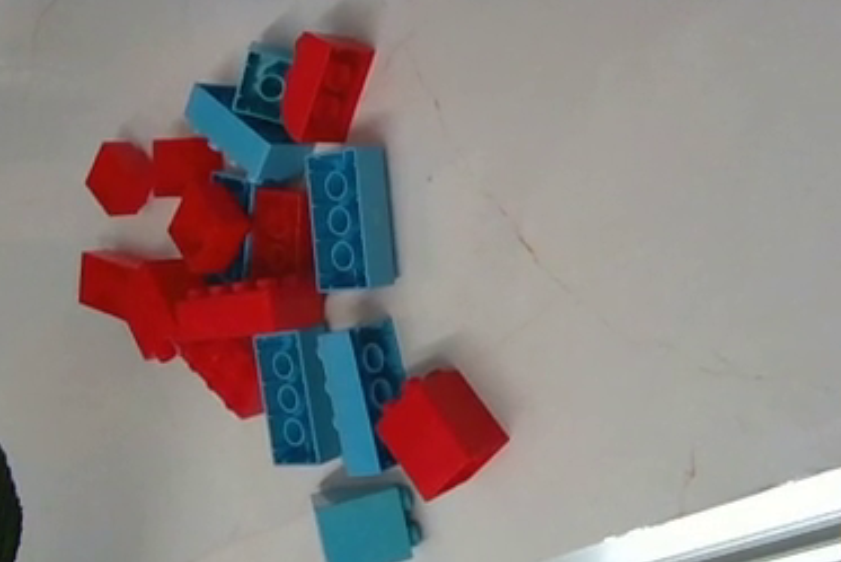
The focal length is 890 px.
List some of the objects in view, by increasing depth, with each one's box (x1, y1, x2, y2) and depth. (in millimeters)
1. red toy brick: [377, 368, 510, 501], 361 mm
2. red toy brick: [174, 278, 325, 345], 392 mm
3. blue toy brick: [318, 318, 406, 476], 392 mm
4. red toy brick: [282, 32, 374, 142], 399 mm
5. blue toy brick: [304, 147, 397, 293], 402 mm
6. blue toy brick: [187, 84, 311, 183], 418 mm
7. red toy brick: [169, 178, 250, 275], 418 mm
8. blue toy brick: [255, 330, 340, 465], 422 mm
9. red toy brick: [250, 187, 313, 278], 425 mm
10. blue toy brick: [232, 43, 293, 126], 430 mm
11. blue toy brick: [210, 172, 257, 284], 441 mm
12. red toy brick: [180, 339, 264, 420], 453 mm
13. red toy brick: [153, 138, 223, 196], 468 mm
14. red toy brick: [86, 140, 153, 217], 498 mm
15. red toy brick: [79, 251, 147, 318], 506 mm

